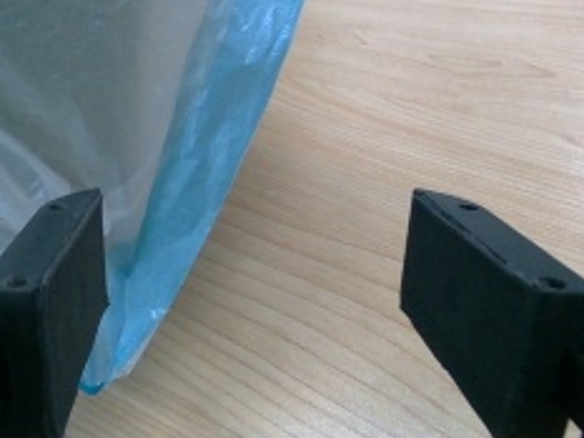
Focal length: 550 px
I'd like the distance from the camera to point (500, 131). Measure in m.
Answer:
0.256 m
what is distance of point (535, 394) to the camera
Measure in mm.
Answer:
78 mm
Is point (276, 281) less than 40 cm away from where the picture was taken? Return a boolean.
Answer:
True
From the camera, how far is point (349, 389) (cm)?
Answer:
17.1 cm
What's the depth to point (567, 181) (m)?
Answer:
0.231 m
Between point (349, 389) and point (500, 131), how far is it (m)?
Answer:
0.145 m
